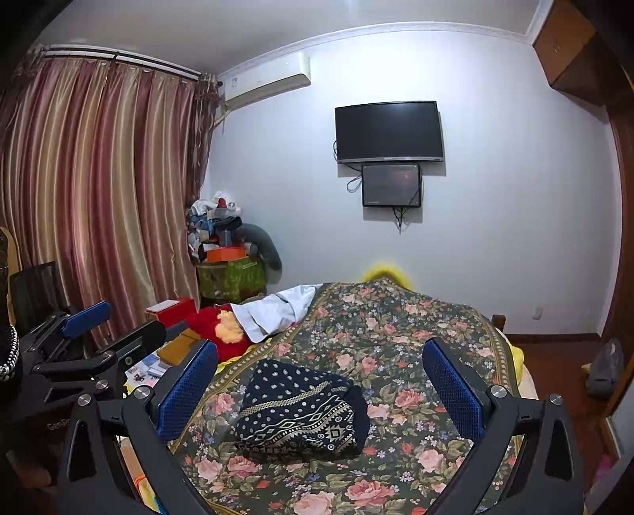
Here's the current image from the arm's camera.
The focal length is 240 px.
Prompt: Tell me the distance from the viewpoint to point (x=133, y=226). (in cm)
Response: about 142.5 cm

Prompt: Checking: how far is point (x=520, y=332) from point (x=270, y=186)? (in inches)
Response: about 94.4 in

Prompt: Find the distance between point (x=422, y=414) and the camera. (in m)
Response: about 0.392 m

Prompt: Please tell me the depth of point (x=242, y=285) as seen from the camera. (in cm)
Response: about 179.9 cm

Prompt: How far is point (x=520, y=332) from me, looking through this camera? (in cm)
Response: about 139.1 cm

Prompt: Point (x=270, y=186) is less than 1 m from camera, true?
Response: no

